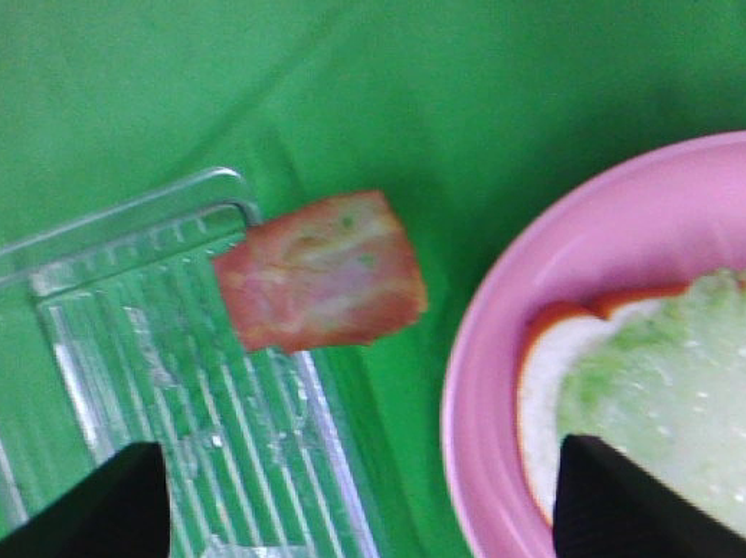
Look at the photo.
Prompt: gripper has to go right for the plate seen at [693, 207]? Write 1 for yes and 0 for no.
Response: 1

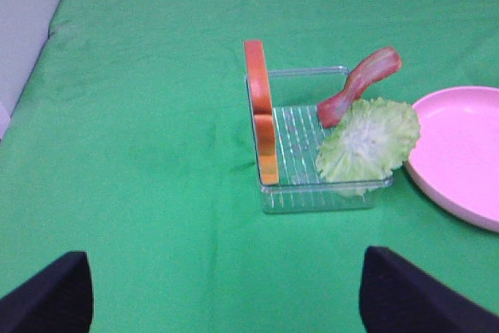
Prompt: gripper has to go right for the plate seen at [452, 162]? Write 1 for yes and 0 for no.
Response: 1

